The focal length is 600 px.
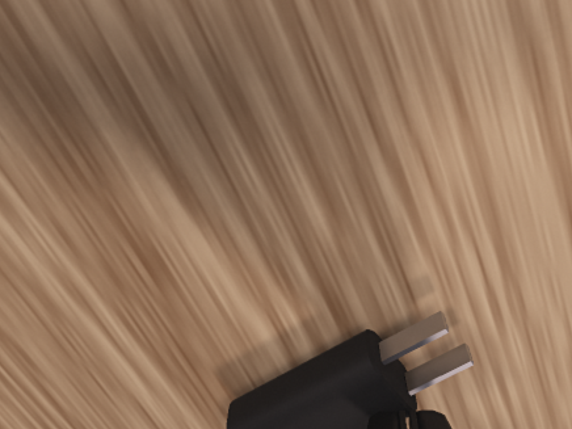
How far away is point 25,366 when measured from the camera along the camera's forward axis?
16.3cm

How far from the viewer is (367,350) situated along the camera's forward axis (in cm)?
14.3

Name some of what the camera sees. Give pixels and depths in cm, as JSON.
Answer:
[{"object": "plug", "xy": [336, 398], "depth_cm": 14.5}]

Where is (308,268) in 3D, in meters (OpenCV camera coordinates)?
(0.006, 0.013, 0.144)

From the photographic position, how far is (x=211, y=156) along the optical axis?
0.130 metres

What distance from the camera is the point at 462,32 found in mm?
114

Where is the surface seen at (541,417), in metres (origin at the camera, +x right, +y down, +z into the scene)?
(0.073, 0.058, 0.170)

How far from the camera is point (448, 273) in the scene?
14.4 centimetres

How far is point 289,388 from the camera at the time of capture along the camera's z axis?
15.1 centimetres

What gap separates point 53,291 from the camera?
150 mm

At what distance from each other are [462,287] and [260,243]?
51 mm

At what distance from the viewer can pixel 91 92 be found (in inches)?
4.85
